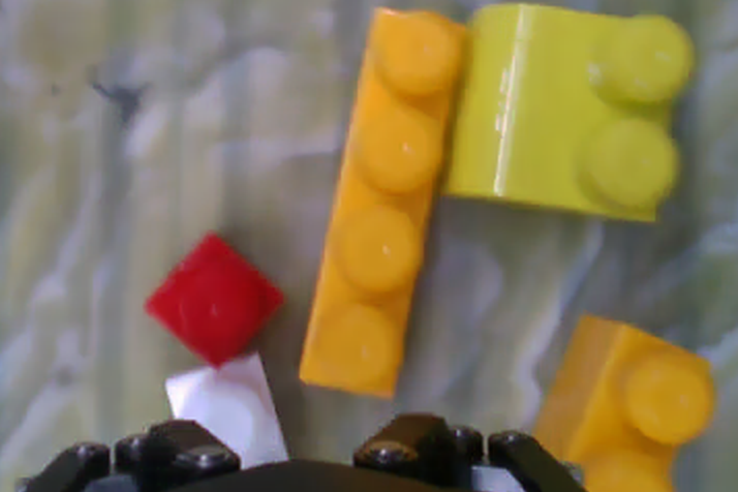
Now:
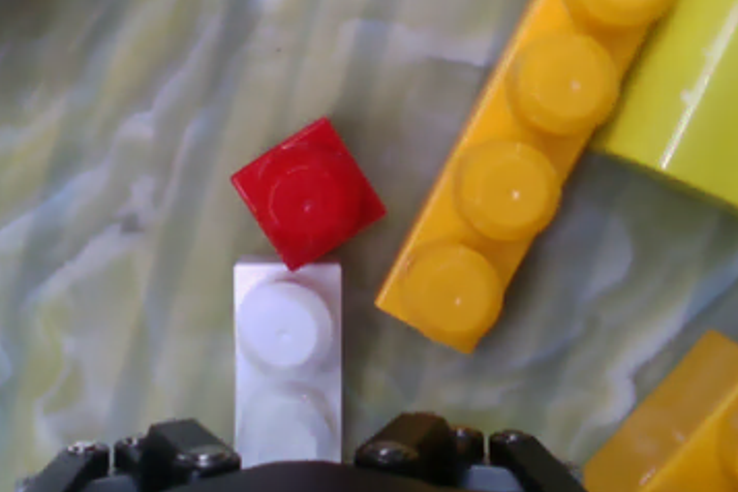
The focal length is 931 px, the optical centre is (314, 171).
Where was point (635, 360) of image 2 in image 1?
[531, 359]
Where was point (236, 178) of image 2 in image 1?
[148, 305]
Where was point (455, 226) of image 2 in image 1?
[346, 290]
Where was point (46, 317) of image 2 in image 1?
[12, 485]
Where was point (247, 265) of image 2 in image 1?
[176, 379]
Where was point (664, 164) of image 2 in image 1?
[498, 189]
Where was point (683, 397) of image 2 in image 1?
[577, 378]
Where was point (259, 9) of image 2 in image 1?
[132, 158]
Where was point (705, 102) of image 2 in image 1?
[513, 132]
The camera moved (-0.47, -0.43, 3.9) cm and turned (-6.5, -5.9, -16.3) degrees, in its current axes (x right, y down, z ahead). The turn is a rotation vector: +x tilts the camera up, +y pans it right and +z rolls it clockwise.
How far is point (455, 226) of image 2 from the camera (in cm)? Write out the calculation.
In image 1: (346, 290)
Lens distortion: small
Corrected for the turn = (346, 290) rotated by (6.5, 5.9, 16.3) degrees = (421, 203)
Parallax in x = 421 - 455 = -34 px
Pixels from centre = 421 - 314 = 107 px
Depth = (focal length * move right - pixels from centre * move ahead) / parallax = (931 * (-0.47) - 107 * 3.9) / (-34) = (-437.57 - 417.3) / (-34) = -854.87 / (-34) = 25.1 cm
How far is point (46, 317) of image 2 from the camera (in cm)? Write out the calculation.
In image 1: (12, 485)
Lens distortion: small
Corrected for the turn = (12, 485) rotated by (6.5, 5.9, 16.3) degrees = (63, 287)
Parallax in y = 287 - 317 = -30 px
Pixels from centre = 287 - 171 = 116 px
Depth = (focal length * move down - pixels from centre * move ahead) / parallax = (931 * (-0.43) - 116 * 3.9) / (-30) = (-400.33 - 452.4) / (-30) = -852.73 / (-30) = 28.4 cm
